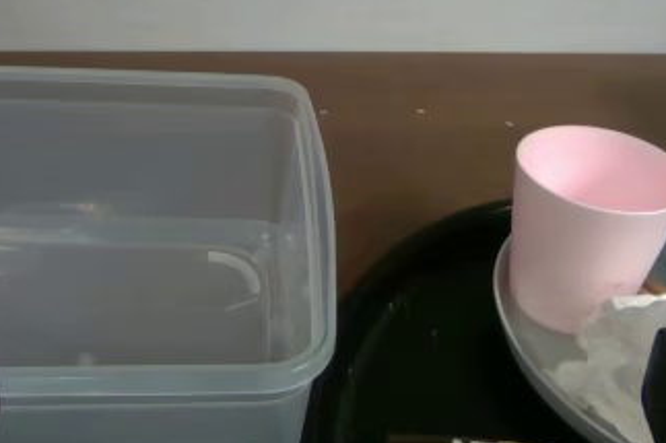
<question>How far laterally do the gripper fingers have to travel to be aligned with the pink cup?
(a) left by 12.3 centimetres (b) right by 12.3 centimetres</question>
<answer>(b)</answer>
